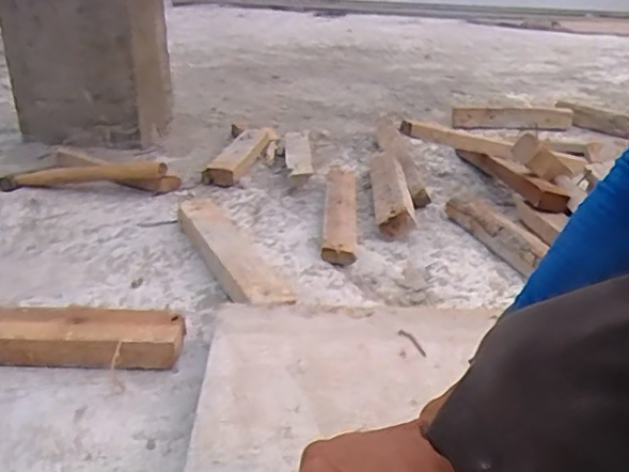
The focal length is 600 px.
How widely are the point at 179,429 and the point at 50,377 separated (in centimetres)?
16.7

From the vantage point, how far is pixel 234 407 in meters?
0.576

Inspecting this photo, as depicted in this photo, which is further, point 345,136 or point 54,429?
point 345,136

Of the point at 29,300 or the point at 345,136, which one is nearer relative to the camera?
the point at 29,300

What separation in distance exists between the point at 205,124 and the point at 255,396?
1124 mm

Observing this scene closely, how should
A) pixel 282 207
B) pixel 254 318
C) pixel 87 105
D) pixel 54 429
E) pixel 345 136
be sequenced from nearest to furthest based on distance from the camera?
pixel 54 429
pixel 254 318
pixel 282 207
pixel 87 105
pixel 345 136

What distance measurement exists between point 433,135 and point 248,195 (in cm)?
37.4

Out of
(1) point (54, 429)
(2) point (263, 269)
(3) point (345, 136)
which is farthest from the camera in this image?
(3) point (345, 136)

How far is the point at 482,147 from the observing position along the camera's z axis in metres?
1.170

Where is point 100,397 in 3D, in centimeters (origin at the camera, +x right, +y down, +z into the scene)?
(-22.3, 16.9, 64.3)

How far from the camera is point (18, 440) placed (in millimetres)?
587

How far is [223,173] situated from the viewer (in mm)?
1177

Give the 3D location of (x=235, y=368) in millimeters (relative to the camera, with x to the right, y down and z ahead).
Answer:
(-79, 133, 611)

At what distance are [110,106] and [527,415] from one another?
1.211 metres

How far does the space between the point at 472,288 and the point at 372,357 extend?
25.5 cm

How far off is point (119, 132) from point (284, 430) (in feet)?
3.149

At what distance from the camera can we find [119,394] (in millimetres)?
650

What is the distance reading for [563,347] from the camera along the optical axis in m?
0.274

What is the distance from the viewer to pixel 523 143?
0.960 metres

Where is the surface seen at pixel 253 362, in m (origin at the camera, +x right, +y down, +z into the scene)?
(-0.062, 0.129, 0.620)

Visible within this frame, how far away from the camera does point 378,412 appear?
0.575m

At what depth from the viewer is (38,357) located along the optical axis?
680 mm

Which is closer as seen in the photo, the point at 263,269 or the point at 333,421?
the point at 333,421
